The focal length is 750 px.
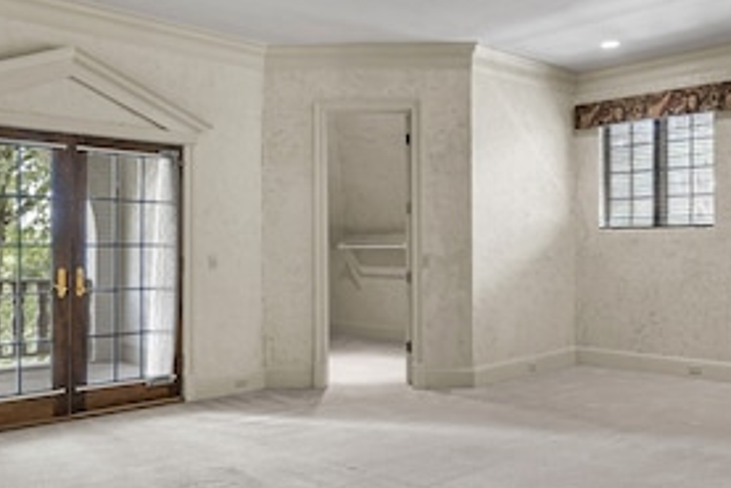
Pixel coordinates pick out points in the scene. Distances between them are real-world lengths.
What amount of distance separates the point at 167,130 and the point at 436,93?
2.34 metres

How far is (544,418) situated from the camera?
17.6 ft

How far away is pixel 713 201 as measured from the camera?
6.79 meters

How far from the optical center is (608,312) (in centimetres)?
747

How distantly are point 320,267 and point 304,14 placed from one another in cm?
215

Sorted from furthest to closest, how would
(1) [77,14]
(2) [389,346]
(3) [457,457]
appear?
(2) [389,346] > (1) [77,14] > (3) [457,457]

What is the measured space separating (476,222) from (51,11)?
3.75 m

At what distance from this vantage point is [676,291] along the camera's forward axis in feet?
22.8

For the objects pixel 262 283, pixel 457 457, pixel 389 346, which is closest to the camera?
pixel 457 457

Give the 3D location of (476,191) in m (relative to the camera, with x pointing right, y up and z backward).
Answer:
(1.02, 0.47, -6.70)

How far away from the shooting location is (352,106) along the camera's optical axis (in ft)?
21.9

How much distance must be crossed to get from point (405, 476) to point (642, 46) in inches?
181

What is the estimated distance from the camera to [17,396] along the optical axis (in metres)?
5.28

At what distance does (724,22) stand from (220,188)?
4.34 metres

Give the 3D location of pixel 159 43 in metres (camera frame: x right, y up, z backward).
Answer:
(-1.60, 1.57, -5.98)

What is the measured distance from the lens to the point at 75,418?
5515mm

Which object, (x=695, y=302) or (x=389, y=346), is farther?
(x=389, y=346)

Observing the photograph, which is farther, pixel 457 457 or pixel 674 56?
pixel 674 56

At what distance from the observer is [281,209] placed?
6.62 metres

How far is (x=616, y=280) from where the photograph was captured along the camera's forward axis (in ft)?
24.2

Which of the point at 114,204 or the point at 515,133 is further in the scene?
the point at 515,133

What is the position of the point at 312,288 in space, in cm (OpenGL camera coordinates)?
(-44, -40, -660)

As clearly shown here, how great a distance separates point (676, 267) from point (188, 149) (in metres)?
4.58
